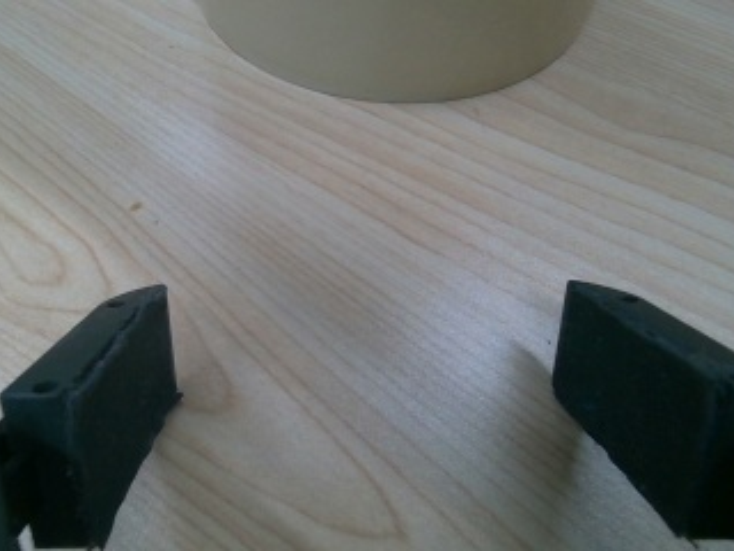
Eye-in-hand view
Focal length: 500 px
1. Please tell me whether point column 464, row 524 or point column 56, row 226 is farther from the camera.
point column 56, row 226
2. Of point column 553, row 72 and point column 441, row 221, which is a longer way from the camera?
point column 553, row 72
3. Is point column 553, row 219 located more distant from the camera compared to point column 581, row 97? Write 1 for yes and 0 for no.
0
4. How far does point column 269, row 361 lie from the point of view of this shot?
103 millimetres
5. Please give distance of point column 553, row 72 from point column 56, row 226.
145 millimetres
